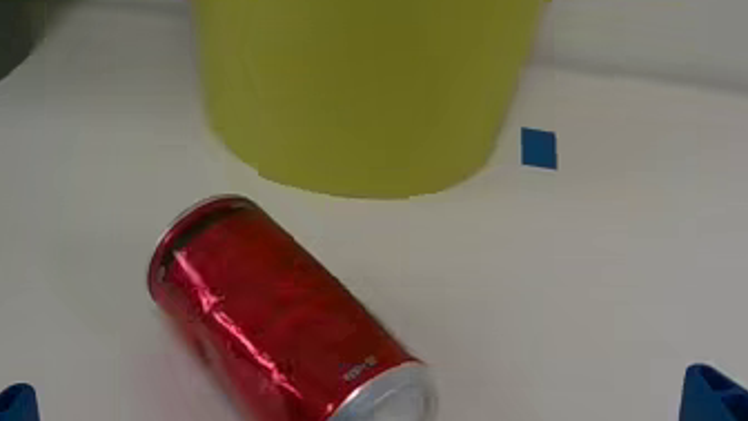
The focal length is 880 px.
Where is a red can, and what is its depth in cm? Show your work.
Position in the image: (292, 346)
Edge pixels: (233, 402), (346, 289)
Size in pixels = sqrt((346 - 233)**2 + (402 - 289)**2) = 160 px
Physical size ~ 5.1 cm
Distance from the camera = focal length * physical size / size in pixels = 880 * 5.1 / 160 = 28.1 cm
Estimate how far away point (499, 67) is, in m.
0.402
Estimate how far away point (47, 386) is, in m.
0.301
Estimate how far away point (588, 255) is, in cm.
39.5
